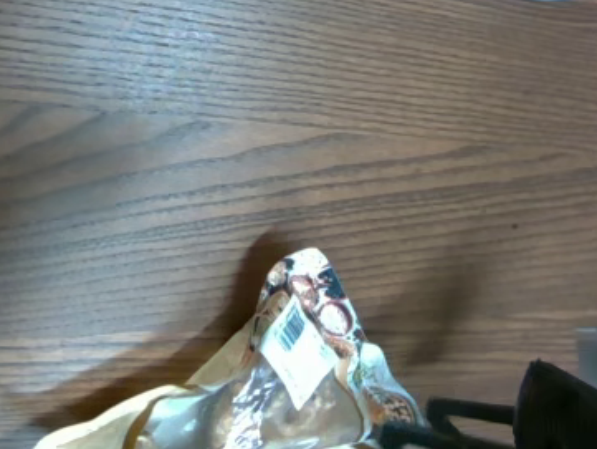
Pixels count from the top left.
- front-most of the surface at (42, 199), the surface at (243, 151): The surface at (42, 199).
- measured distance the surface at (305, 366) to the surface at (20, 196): 17.1 cm.
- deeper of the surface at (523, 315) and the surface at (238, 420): The surface at (523, 315).
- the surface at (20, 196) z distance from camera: 24.4 cm.
